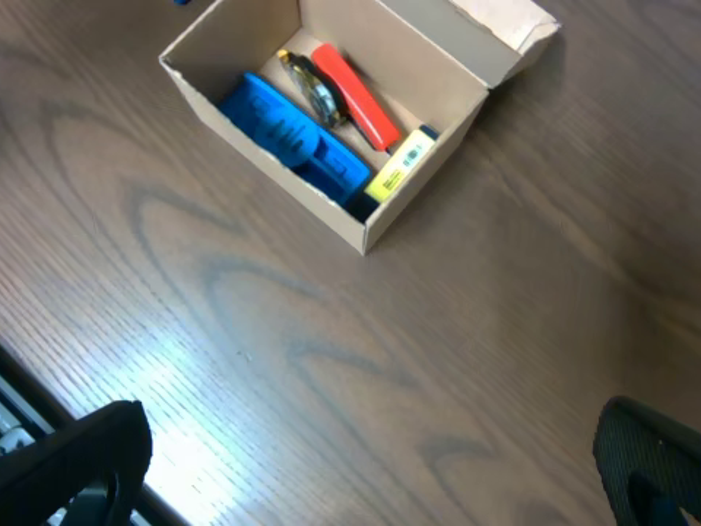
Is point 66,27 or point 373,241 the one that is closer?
point 373,241

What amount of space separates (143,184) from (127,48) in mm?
133

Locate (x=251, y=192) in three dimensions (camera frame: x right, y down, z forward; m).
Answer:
(-0.086, -0.062, 0.418)

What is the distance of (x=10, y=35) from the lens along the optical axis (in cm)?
44.3

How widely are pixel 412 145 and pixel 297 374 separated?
216mm

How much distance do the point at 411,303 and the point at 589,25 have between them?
0.322m

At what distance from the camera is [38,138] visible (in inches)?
16.80

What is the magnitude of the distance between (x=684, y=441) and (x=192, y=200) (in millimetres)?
403

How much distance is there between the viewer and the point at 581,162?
0.423 meters

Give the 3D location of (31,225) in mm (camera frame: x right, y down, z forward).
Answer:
(-273, -32, 414)

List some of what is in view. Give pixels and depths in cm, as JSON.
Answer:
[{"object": "box", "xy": [345, 117], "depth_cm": 41.2}]

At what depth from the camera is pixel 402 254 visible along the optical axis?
1.342ft

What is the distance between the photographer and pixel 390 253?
40.9cm

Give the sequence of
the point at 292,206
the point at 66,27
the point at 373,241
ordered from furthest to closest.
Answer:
the point at 66,27 → the point at 292,206 → the point at 373,241

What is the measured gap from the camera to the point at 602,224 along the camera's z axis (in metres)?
0.413

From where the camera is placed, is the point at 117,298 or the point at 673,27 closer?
the point at 117,298

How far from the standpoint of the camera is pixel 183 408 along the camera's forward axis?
38.9 centimetres

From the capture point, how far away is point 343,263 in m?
0.408
